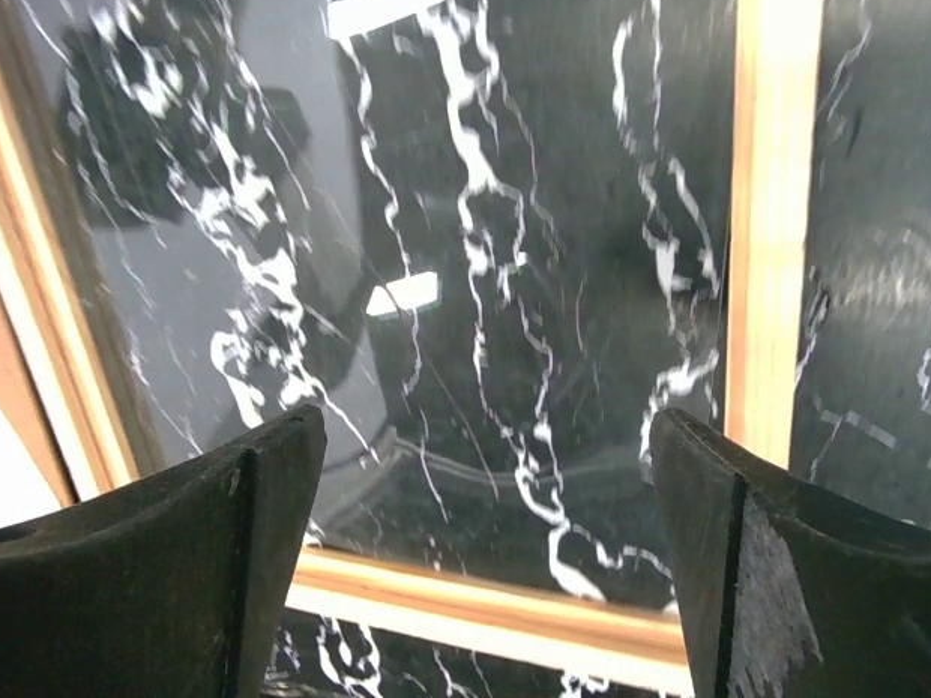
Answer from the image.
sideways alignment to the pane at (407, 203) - 0.03 meters left
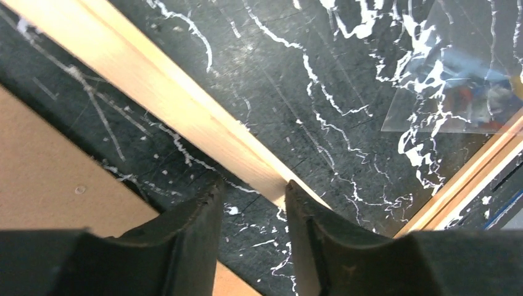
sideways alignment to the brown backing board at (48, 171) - 0.09 meters left
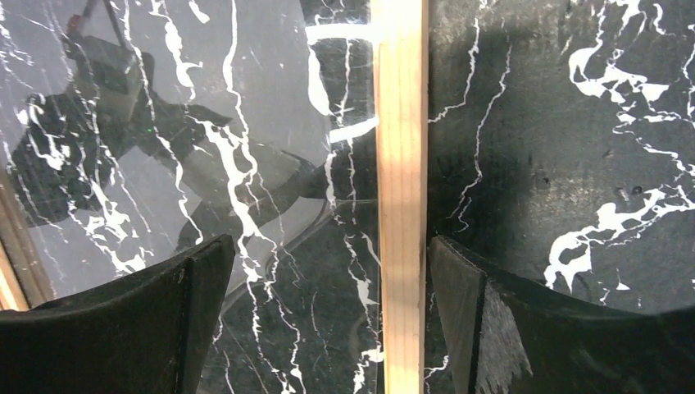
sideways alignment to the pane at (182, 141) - 0.08 meters left
